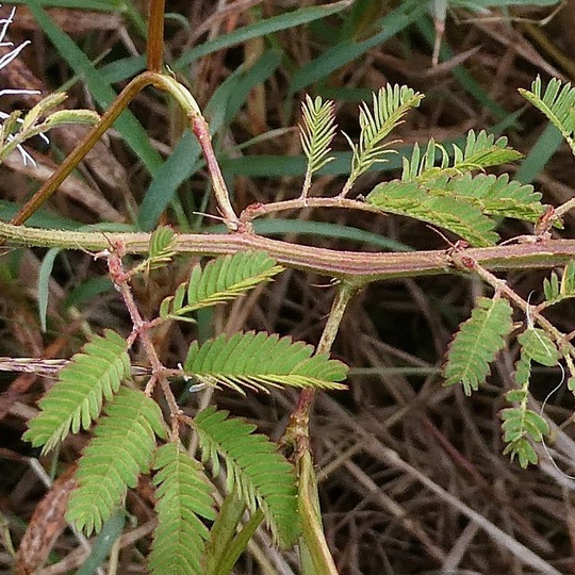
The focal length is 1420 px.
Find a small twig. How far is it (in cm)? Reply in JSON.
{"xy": [144, 338], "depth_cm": 17.0}
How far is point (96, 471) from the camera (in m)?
0.162
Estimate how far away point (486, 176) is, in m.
0.193
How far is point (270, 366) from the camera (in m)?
0.172
